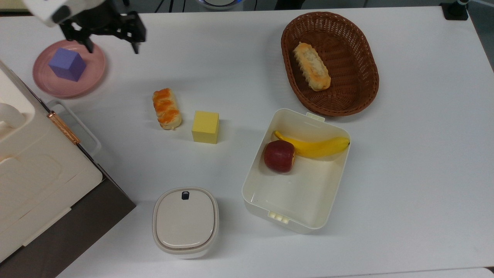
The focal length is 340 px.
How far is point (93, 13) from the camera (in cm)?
56.6
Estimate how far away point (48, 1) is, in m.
0.507
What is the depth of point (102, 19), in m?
0.585
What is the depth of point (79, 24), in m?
0.590
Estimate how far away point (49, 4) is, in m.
0.507
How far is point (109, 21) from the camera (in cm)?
60.0
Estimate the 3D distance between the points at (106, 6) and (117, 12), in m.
0.044
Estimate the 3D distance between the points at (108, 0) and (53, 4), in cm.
9.3
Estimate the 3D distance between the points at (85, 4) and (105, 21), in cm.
5.9
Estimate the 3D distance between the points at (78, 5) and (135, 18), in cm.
11.6
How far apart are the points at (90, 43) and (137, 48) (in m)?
0.097
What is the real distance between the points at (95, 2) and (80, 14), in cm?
4.0
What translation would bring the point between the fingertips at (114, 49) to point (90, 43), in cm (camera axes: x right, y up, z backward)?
-4.3, 0.7, 1.4
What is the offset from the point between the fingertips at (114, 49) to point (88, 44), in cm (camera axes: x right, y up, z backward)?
-4.1, 0.3, 2.6
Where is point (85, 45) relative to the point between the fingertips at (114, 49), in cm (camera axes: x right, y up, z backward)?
-4.4, -0.1, 3.1
